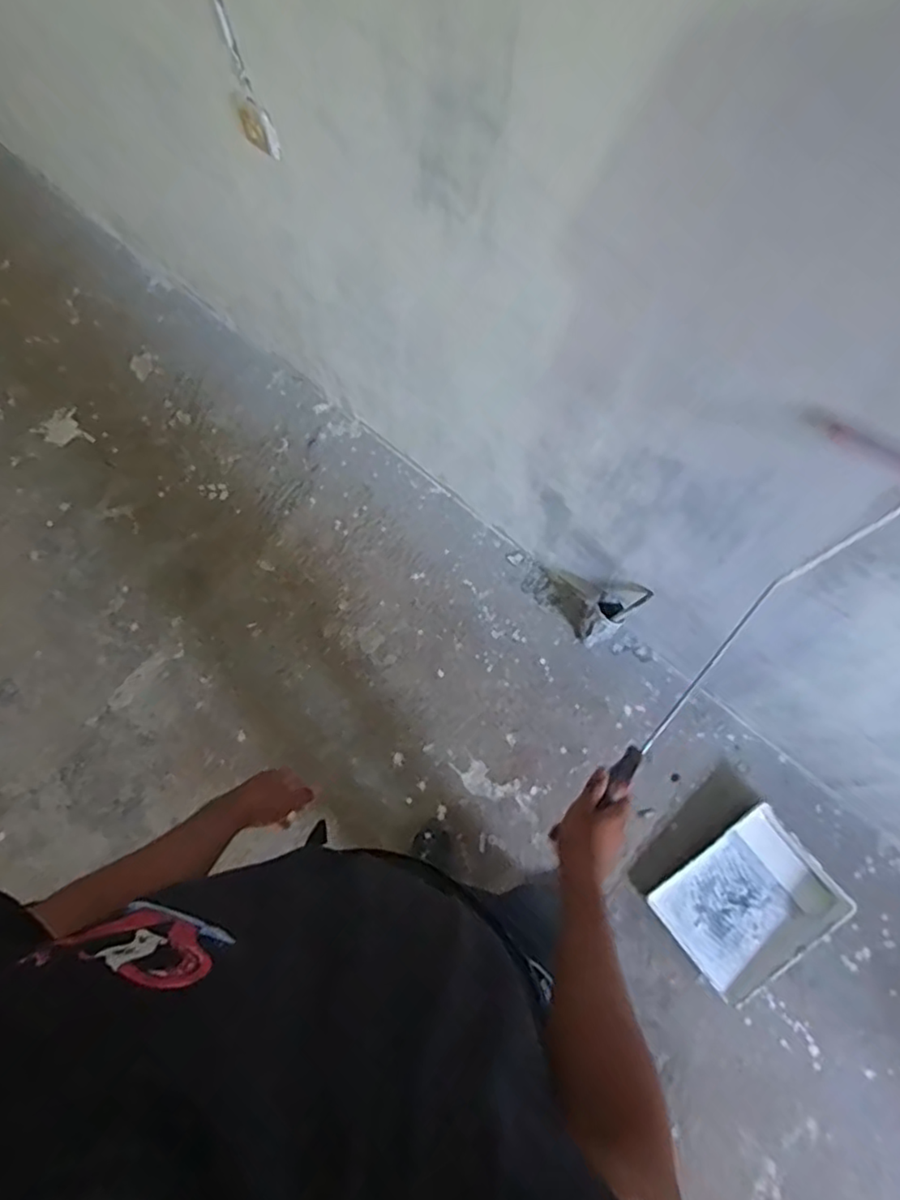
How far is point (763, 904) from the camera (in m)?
1.383
